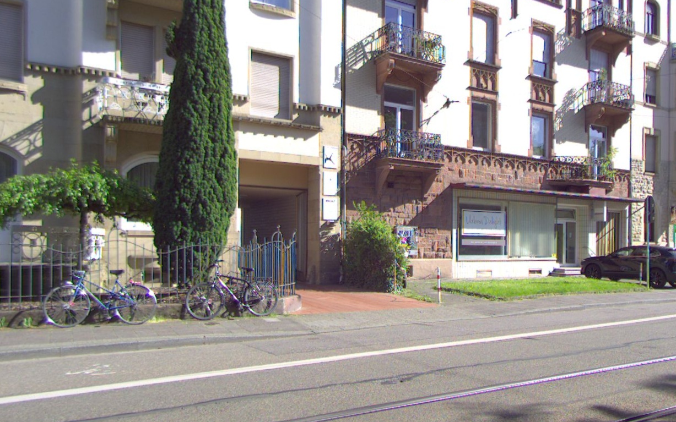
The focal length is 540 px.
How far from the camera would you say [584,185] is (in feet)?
78.2

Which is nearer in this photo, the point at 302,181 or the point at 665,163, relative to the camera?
the point at 302,181

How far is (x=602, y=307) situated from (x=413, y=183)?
9.11 metres

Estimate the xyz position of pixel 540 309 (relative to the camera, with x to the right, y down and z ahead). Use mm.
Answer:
(4901, 2286, 12596)

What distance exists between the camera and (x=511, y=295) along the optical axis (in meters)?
14.6

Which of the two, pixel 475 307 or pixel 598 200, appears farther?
pixel 598 200

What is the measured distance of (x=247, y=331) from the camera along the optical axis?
9.37 metres

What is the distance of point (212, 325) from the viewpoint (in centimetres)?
976

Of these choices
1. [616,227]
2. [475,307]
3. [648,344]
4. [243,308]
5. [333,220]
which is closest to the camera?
[648,344]

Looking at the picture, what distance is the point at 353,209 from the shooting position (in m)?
19.2

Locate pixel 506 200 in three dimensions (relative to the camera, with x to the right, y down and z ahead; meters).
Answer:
(7.18, -0.44, 22.59)

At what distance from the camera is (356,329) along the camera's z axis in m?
9.62

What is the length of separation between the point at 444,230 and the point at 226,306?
1202 centimetres

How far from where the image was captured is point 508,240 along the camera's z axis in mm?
22657

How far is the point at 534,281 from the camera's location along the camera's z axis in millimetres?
16616

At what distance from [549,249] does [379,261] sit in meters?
10.9

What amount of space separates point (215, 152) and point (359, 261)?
7093mm

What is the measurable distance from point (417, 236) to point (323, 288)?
20.5 feet

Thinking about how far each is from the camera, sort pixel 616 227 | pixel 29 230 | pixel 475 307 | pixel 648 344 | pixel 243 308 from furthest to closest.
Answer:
pixel 616 227, pixel 29 230, pixel 475 307, pixel 243 308, pixel 648 344

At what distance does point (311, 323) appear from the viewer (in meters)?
10.3

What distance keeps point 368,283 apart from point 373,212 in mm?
2476

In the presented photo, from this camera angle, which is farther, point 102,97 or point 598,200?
point 598,200

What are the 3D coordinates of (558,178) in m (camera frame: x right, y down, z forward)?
(9.96, -1.42, 23.69)
